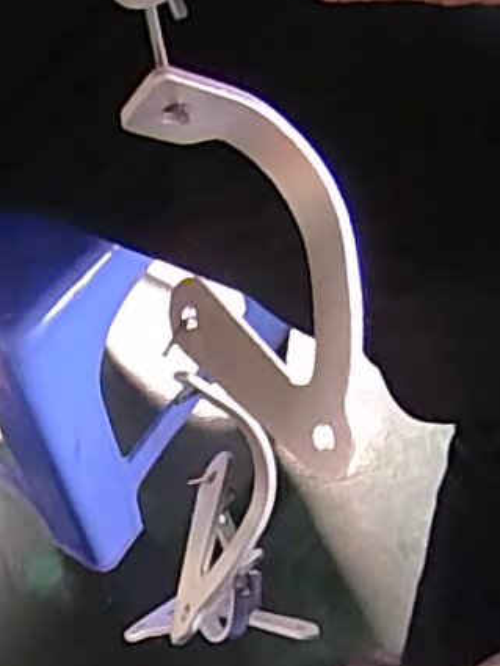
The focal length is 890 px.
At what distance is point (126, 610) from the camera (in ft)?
2.123

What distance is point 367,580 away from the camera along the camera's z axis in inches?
25.25

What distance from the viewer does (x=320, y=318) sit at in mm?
198

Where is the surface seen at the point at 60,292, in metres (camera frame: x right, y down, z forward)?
(-0.101, -0.022, 0.473)

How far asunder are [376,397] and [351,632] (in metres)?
0.183

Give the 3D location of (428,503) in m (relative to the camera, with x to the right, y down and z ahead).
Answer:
(0.132, 0.126, 0.663)

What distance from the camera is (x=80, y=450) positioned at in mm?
549

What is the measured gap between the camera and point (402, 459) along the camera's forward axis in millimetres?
680

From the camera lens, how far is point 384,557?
25.63 inches

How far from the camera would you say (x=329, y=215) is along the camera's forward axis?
0.193 m

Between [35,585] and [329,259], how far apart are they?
0.523 m

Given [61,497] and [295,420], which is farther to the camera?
[61,497]

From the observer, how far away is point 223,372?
0.229 m

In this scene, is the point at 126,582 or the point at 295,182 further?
the point at 126,582

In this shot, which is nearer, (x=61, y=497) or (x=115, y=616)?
(x=61, y=497)

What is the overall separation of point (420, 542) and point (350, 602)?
7.1 centimetres

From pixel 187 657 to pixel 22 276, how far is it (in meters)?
0.302

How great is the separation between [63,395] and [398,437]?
28.7cm

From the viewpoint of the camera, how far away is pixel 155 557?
66.3cm

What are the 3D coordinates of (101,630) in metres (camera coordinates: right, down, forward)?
(-0.105, 0.211, 0.629)

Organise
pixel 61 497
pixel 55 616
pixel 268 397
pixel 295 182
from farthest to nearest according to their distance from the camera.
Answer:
1. pixel 55 616
2. pixel 61 497
3. pixel 268 397
4. pixel 295 182

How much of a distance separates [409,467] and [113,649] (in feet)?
0.828

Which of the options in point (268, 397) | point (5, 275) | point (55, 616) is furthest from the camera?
point (55, 616)
